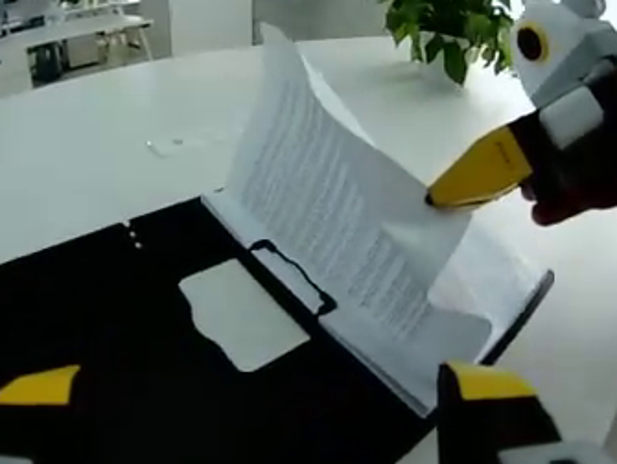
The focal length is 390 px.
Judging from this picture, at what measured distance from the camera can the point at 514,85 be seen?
100.3cm

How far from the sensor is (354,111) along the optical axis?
0.657 metres

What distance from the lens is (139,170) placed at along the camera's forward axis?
44.9cm

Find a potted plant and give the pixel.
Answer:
(454,2)

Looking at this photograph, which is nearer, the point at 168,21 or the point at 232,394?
the point at 232,394

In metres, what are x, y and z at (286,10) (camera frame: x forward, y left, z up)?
(3.108, 0.160, 2.003)

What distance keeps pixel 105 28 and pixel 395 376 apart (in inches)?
95.59

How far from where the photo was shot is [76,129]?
550 millimetres

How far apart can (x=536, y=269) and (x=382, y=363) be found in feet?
0.665

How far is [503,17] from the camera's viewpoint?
744 mm

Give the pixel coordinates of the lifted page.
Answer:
(336, 188)

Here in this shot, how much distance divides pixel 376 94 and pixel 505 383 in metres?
0.742

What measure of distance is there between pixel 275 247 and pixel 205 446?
182 millimetres

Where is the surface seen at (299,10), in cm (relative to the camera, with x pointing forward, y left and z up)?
(301.1, 4.0, 193.6)

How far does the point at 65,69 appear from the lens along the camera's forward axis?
3728 mm

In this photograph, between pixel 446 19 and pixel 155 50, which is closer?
pixel 446 19

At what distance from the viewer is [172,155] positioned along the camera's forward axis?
1.592ft

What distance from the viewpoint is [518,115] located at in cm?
74.7

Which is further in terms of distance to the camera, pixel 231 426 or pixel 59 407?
pixel 231 426
